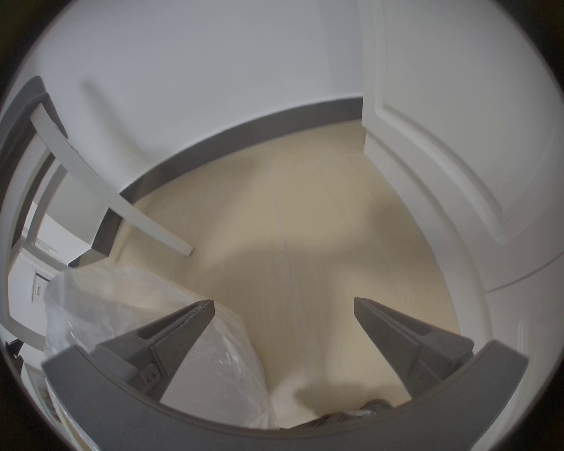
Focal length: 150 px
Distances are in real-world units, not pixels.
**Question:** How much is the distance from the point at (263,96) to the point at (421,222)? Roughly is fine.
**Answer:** 53 cm

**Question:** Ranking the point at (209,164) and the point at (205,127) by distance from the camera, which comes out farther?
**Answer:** the point at (209,164)

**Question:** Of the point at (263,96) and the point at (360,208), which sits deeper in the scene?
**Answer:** the point at (263,96)

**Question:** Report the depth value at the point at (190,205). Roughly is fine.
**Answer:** 42 cm

